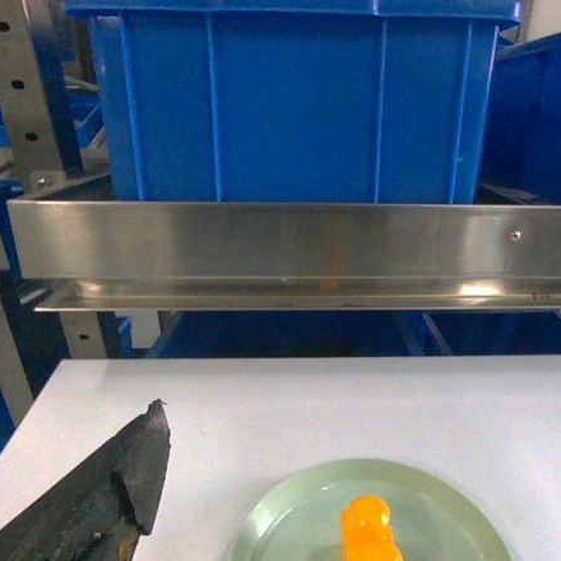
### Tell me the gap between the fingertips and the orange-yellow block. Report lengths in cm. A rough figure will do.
23 cm

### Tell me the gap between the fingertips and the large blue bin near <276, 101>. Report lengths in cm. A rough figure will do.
37 cm

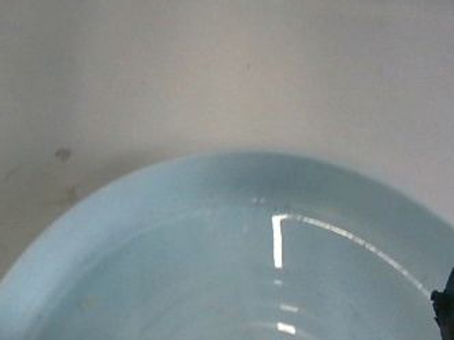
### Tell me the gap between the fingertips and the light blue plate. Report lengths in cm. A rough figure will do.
9 cm

